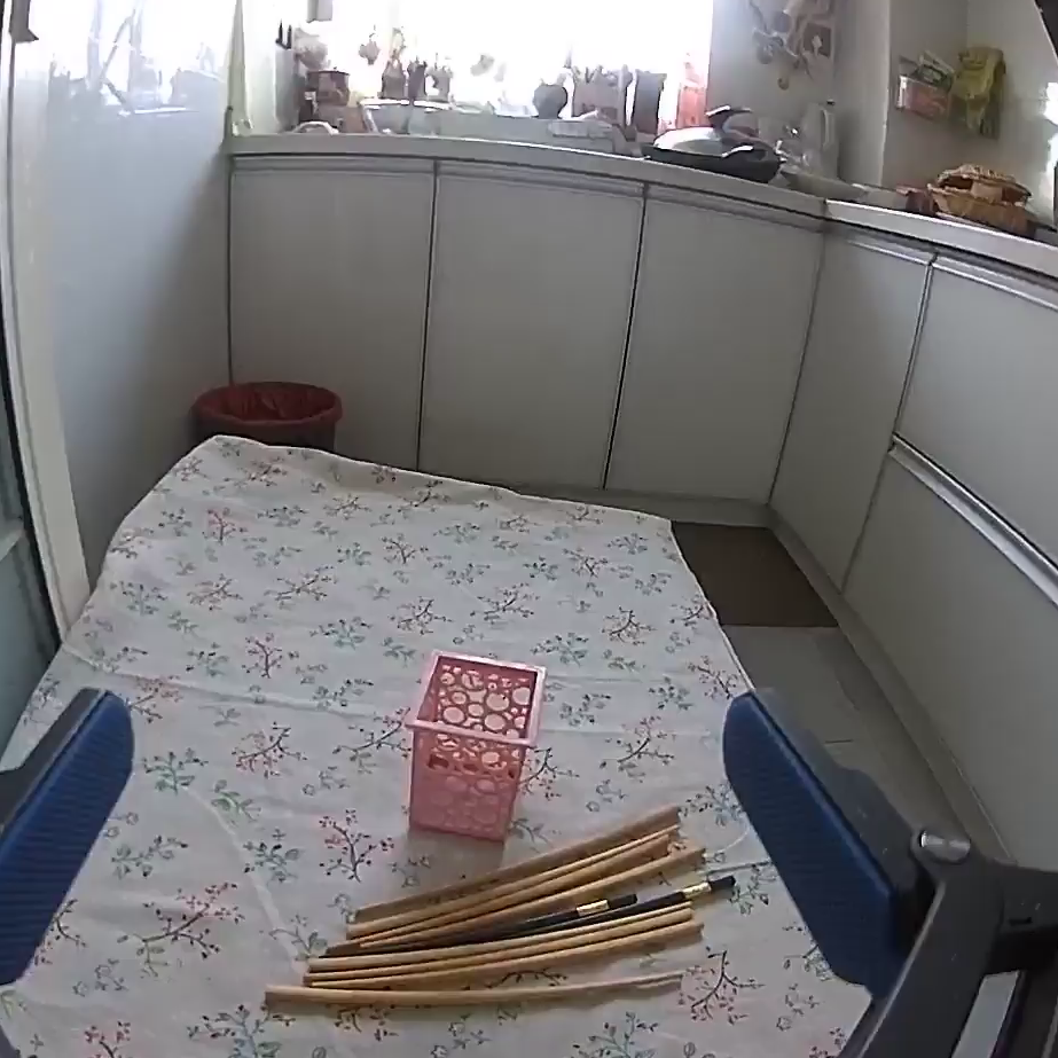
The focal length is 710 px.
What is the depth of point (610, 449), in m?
1.410
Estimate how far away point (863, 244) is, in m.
1.039
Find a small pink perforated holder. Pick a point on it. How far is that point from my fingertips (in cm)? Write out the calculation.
Where the fingertips would meet: pixel (424, 682), depth ~ 13.1 cm
Small pink perforated holder: pixel (453, 781), depth ~ 40.2 cm
Ahead = object depth - fingertip depth = 40.2 - 13.1 = 27.1 cm
Right of the fingertips ~ 1.7 cm
Down from the fingertips ~ 13.6 cm
Distance = sqrt(ahead**2 + right**2 + down**2) = sqrt(27.1**2 + 1.7**2 + 13.6**2) = 30.4 cm
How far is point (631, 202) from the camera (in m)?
1.186
